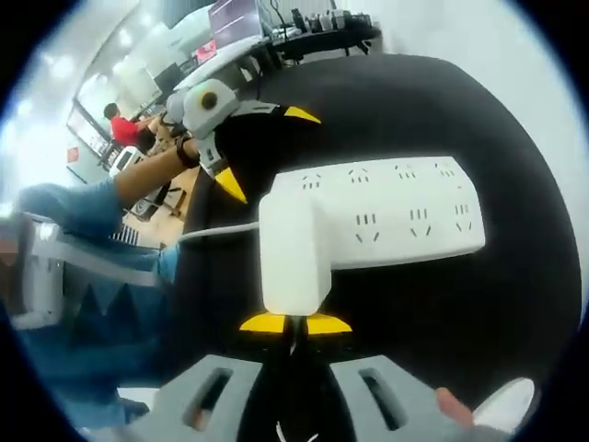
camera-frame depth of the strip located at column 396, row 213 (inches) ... 5.5
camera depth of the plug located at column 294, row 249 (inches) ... 3.9
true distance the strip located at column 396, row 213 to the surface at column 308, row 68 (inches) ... 19.3
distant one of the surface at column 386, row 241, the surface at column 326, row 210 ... surface at column 326, row 210
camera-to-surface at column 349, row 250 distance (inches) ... 5.7
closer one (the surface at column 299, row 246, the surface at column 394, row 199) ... surface at column 299, row 246
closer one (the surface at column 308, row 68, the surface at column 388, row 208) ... surface at column 388, row 208
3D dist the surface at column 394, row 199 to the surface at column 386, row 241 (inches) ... 1.4
